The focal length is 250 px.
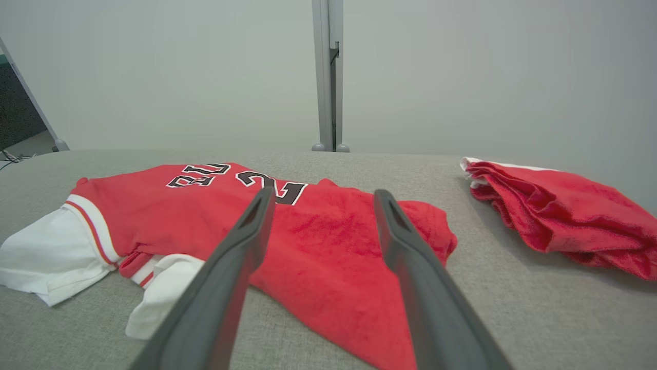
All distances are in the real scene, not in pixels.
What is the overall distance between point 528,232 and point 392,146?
0.509m

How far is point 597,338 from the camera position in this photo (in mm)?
157

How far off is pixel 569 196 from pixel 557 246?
0.046 m

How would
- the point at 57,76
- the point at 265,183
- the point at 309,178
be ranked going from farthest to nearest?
1. the point at 57,76
2. the point at 309,178
3. the point at 265,183

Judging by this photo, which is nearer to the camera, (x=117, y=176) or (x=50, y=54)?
(x=117, y=176)

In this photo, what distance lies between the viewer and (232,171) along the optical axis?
27.6cm

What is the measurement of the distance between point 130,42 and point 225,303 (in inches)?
34.04

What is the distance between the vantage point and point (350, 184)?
0.319 m

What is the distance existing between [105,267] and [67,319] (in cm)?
4.4

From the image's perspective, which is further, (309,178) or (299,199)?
(309,178)

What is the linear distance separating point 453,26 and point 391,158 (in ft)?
1.175

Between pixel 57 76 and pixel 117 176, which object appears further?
pixel 57 76

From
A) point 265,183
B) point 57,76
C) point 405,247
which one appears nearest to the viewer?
point 405,247

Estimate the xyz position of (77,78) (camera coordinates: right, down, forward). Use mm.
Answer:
(-760, -313, 725)

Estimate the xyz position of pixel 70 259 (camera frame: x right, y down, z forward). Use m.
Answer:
(-0.216, 0.066, 0.200)

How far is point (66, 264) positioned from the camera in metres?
0.200

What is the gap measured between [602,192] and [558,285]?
0.139m

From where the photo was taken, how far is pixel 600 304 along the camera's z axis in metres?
0.176

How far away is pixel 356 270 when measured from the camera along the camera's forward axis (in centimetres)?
19.9

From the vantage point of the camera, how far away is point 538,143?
62.1 centimetres

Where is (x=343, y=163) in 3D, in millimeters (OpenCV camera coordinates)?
(24, -27, 377)

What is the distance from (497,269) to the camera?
207 millimetres

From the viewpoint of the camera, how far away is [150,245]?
0.643 ft
